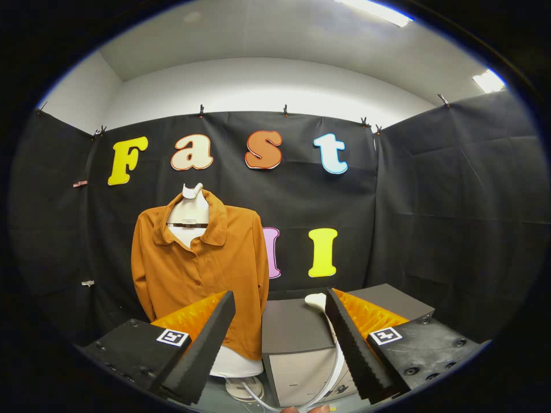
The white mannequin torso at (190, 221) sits 51 centimetres from the camera.
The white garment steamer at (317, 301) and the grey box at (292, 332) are 17 centimetres apart.
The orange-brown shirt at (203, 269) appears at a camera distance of 48 centimetres.
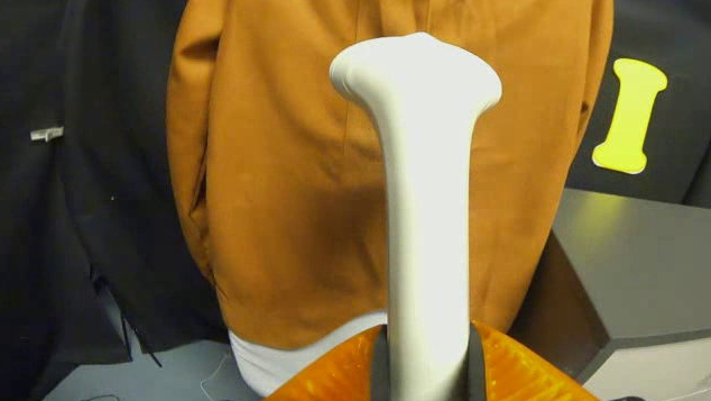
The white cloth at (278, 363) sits 43 centimetres from the camera.
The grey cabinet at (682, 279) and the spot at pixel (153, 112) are 101 centimetres apart.
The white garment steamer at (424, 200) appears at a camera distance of 12 centimetres.
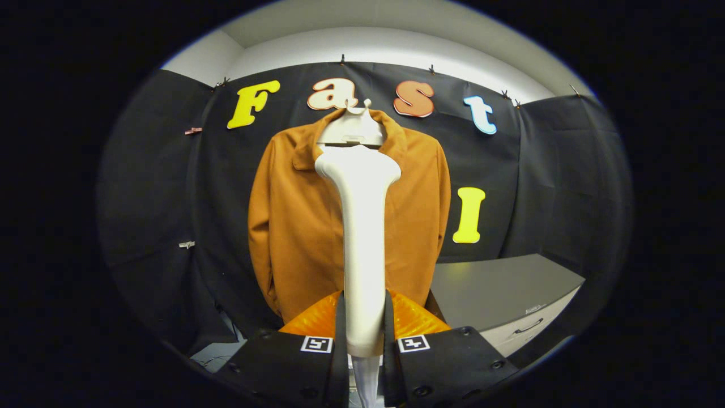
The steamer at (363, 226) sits 12 centimetres from the camera.
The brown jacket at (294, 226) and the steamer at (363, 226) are 27 centimetres apart.
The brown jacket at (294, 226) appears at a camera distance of 35 centimetres.
